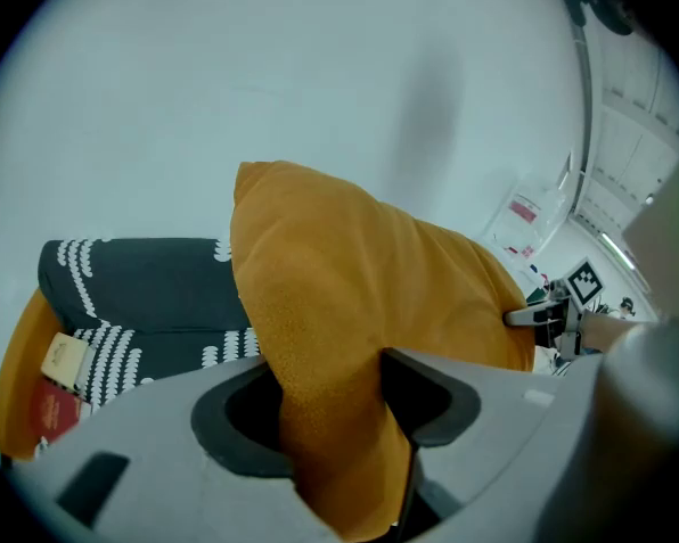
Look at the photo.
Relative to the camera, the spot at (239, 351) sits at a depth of 496 millimetres.
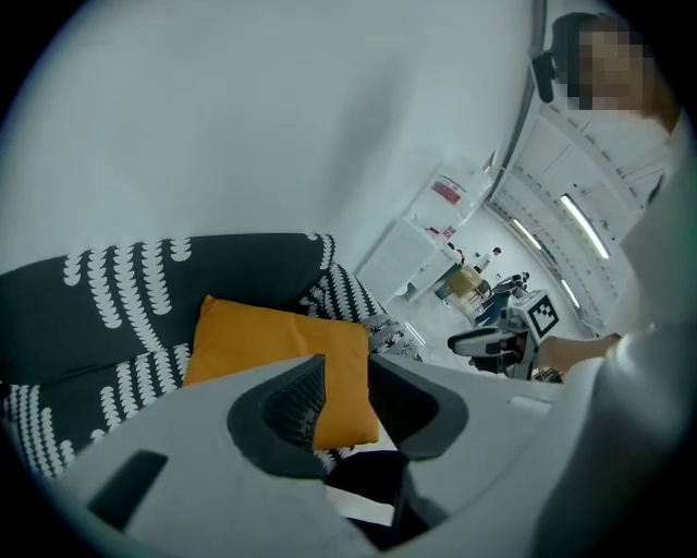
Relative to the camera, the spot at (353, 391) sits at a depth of 391 millimetres.
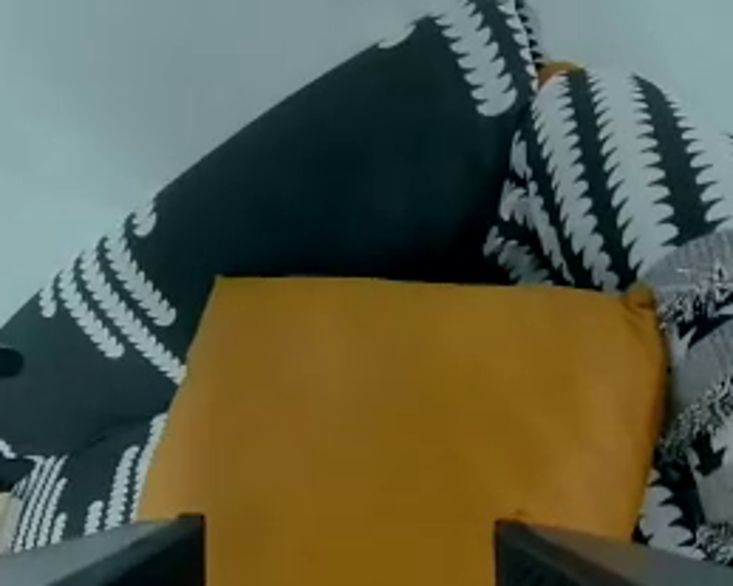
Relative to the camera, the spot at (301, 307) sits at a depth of 437 millimetres.
